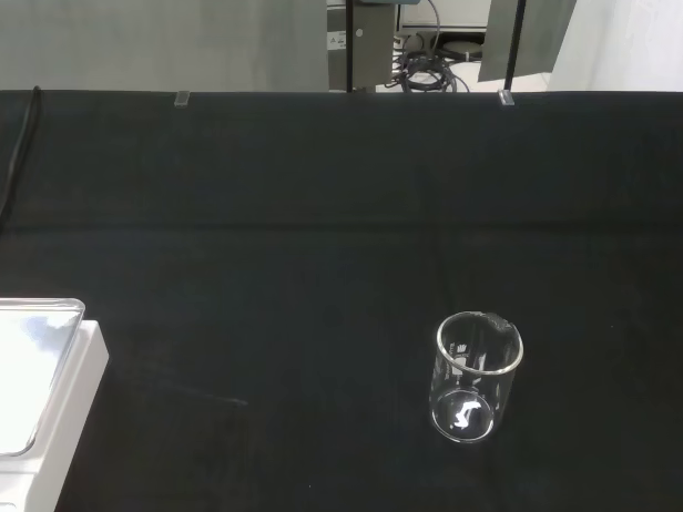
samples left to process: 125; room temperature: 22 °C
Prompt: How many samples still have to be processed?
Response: There are 125 samples left to process.

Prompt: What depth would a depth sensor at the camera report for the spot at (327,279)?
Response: Approximately 768 millimeters.

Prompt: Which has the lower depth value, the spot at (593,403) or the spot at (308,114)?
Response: The spot at (593,403).

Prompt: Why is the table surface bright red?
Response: It's actually black, not red.

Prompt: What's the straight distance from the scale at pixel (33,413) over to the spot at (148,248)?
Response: Approximately 292 millimeters.

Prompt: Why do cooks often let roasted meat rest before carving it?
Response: Resting helps the meat hold on to its juices, so less runs out when it's cut.

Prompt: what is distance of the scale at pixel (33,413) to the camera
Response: Approximately 546 millimeters.

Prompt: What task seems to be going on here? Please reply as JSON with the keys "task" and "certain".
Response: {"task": "possibly handling or weighing a glass beaker", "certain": false}

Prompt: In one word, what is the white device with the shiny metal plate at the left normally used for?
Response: Weighing

